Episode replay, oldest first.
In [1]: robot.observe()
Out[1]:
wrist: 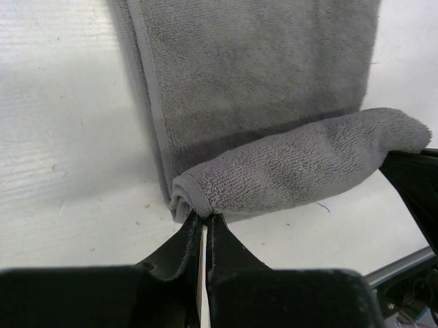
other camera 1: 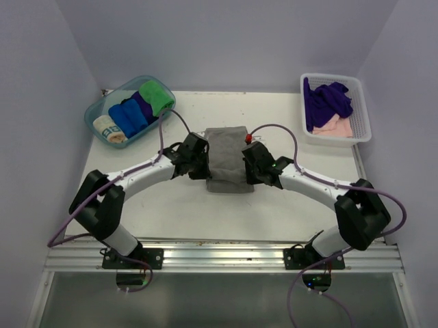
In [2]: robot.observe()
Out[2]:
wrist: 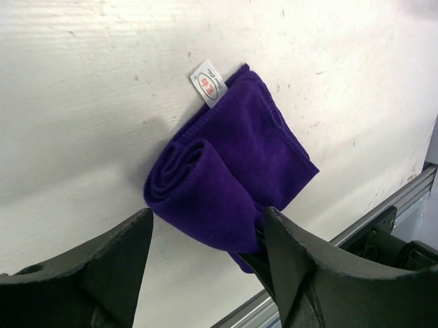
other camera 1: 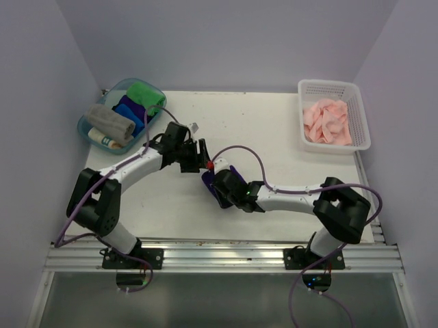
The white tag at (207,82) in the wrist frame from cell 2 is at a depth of 21.4 centimeters.
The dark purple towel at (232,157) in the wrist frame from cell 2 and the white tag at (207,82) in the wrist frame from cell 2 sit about 6.5 centimeters from each other.
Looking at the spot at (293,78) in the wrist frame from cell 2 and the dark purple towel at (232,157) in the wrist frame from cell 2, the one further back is the spot at (293,78) in the wrist frame from cell 2.
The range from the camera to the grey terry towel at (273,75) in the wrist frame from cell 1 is 20.2 centimeters.
